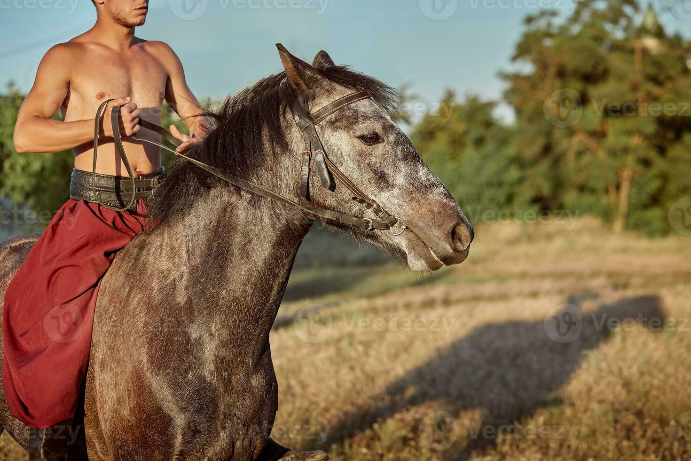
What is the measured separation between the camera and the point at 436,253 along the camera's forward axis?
2.74 metres

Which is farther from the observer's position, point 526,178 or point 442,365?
point 526,178

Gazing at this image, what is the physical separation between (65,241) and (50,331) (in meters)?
0.48

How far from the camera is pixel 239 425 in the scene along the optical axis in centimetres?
284

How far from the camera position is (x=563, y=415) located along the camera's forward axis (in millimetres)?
6902

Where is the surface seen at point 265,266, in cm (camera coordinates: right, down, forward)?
(-41, 18, 289)

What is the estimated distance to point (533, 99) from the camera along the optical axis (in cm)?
3400

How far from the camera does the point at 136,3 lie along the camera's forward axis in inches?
128

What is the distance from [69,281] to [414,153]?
6.27 ft

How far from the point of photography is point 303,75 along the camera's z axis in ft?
9.30

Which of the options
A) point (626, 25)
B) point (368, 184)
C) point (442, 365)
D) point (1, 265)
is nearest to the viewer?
point (368, 184)

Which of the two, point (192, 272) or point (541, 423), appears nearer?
point (192, 272)

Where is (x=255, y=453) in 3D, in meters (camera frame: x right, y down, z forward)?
(-0.48, 1.18, 2.97)

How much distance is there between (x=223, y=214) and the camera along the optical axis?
9.53ft

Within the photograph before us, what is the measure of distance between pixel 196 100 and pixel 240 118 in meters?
0.90

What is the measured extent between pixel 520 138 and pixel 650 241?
1020cm

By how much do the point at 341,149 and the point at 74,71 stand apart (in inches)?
61.9

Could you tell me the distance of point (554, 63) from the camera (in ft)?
110

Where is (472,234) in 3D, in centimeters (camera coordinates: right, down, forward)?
(63, 2, 277)

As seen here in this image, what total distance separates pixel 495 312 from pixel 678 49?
96.6 ft

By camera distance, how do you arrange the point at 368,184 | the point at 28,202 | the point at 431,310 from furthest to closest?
1. the point at 431,310
2. the point at 28,202
3. the point at 368,184

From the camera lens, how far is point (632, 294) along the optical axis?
45.6 feet

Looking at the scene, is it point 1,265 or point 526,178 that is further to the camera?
point 526,178
